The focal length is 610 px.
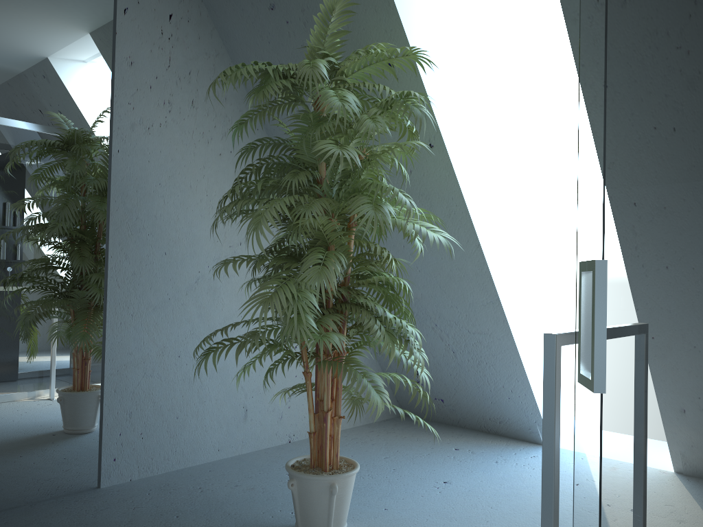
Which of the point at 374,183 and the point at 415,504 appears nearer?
the point at 374,183

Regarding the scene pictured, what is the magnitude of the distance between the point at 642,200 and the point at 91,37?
270 centimetres

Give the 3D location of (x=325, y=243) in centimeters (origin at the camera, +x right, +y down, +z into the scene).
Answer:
(-10, -8, 226)

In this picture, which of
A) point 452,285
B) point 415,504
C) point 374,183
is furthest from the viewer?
point 452,285

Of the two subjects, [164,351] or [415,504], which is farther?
[164,351]

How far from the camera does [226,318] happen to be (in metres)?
3.26

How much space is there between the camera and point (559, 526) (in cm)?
244

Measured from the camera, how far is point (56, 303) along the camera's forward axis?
8.62 feet

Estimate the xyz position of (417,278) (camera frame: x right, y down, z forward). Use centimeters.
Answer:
(37, 8, 346)

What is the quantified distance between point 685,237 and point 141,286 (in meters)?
2.60

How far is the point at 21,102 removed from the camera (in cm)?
253

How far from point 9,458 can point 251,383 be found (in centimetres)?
124

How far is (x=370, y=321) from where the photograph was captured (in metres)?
2.17

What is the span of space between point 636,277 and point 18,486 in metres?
2.64

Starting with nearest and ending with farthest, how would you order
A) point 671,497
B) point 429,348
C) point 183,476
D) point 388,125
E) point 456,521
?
point 671,497 < point 388,125 < point 456,521 < point 183,476 < point 429,348

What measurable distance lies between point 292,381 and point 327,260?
1.72 m

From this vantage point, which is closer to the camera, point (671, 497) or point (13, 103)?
point (671, 497)

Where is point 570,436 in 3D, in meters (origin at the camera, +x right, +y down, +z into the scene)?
(1.35, 1.07, 3.77)

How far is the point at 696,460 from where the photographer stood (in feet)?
2.30

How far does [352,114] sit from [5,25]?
1.56m

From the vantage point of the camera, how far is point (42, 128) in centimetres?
259

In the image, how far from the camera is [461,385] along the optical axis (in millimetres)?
3811

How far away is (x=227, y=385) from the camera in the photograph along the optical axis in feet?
10.7
